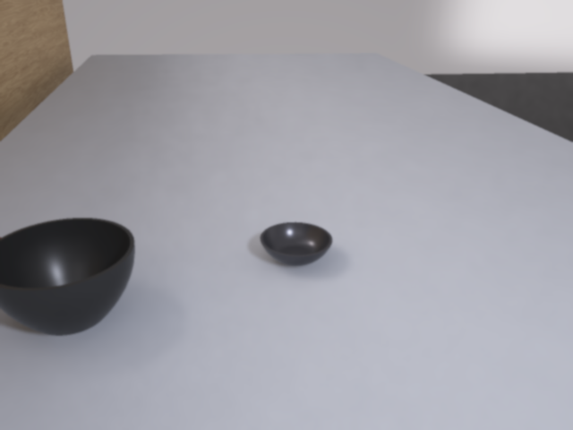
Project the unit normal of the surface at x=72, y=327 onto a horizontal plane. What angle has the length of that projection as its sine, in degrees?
55°
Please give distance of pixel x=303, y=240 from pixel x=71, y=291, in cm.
26.6 cm
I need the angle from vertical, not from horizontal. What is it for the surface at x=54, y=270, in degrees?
31°
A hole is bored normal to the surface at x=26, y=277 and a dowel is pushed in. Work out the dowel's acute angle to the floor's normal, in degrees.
61°
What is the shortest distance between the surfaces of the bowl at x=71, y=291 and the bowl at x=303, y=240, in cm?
13.4 cm
